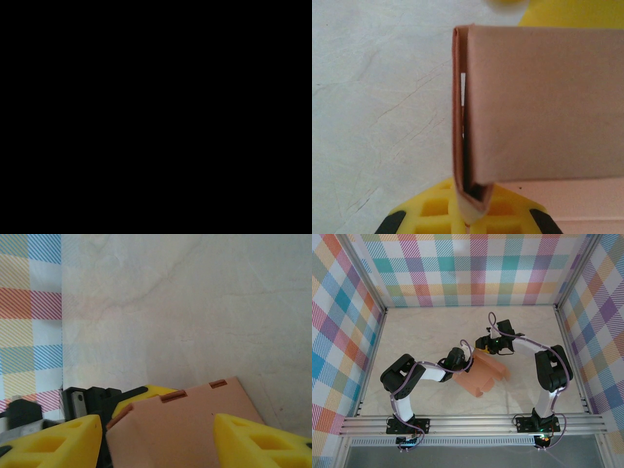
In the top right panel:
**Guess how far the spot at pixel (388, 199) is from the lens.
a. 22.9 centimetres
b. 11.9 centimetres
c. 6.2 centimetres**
b

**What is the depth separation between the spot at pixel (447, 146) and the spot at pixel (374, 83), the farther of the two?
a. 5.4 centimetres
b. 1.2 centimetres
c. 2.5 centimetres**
c

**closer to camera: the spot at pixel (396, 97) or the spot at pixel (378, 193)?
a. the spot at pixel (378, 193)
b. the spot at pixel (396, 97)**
a

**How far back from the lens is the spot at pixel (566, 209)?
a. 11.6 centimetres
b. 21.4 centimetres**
a

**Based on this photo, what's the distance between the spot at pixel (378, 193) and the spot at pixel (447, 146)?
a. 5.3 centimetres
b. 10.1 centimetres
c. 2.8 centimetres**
a

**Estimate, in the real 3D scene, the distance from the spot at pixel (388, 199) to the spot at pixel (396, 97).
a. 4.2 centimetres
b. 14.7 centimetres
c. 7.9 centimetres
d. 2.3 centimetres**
c

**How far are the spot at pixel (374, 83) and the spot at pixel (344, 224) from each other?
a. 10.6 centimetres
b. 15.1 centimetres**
a

